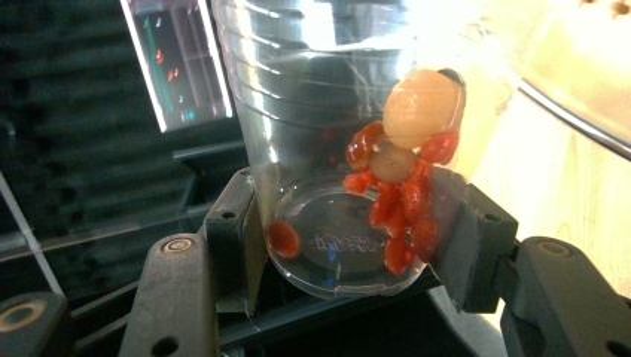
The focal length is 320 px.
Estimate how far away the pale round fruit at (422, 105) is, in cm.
6.0
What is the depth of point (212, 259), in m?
0.077
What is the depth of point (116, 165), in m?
1.805
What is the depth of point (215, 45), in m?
1.495
